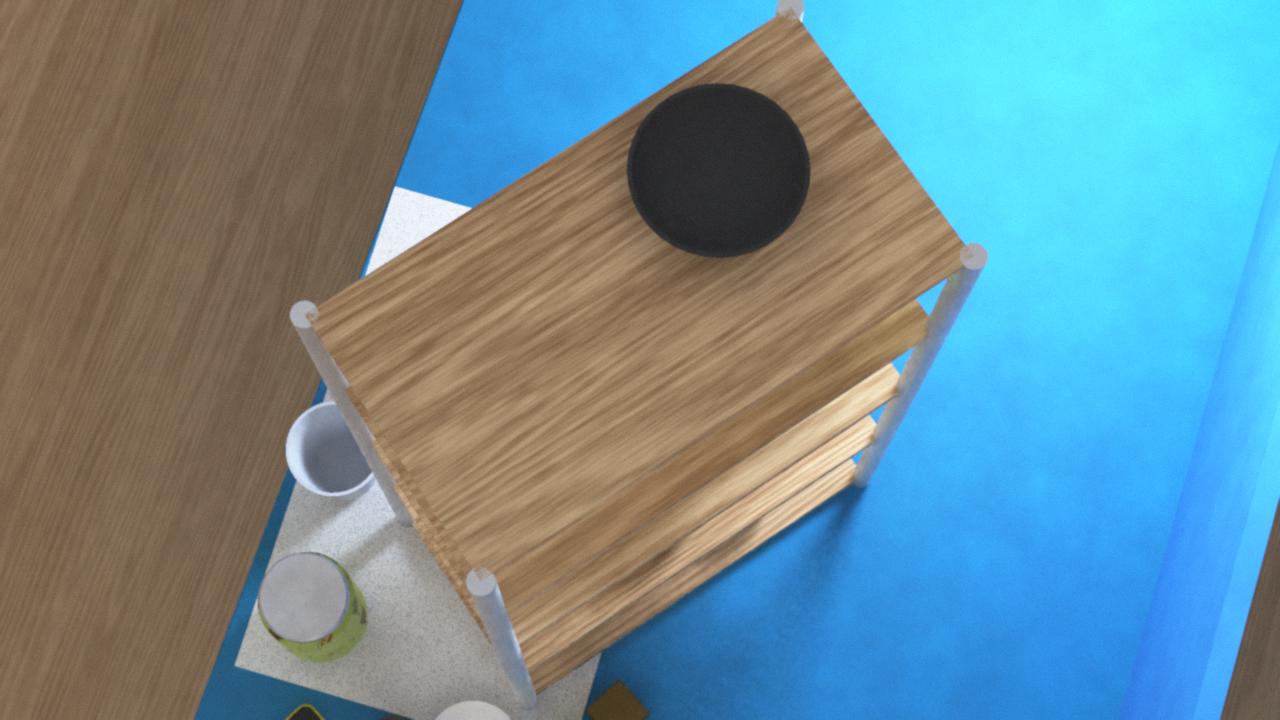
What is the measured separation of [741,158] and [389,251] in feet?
2.672

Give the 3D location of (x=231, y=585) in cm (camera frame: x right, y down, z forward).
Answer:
(-50.3, 27.7, 288.2)

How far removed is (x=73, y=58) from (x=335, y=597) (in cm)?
125.8

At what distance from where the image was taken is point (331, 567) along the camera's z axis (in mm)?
2054

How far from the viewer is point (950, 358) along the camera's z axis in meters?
2.241

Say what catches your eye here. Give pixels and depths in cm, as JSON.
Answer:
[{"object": "jar", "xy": [312, 607], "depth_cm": 204.5}, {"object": "cup", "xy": [327, 454], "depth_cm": 221.0}]

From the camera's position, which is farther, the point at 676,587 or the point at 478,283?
the point at 676,587

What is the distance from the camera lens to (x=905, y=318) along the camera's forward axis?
5.496 feet

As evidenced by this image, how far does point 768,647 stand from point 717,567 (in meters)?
0.088

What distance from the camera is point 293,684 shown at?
216.2 cm

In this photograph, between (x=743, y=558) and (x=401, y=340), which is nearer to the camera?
(x=401, y=340)

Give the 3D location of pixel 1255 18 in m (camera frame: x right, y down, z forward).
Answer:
(0.612, -0.339, 2.328)

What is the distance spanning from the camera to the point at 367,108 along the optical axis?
303.4 cm

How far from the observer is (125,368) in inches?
116.05

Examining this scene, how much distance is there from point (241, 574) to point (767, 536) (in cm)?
93.6

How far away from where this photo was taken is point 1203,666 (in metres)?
1.859

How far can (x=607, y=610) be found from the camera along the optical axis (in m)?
1.984
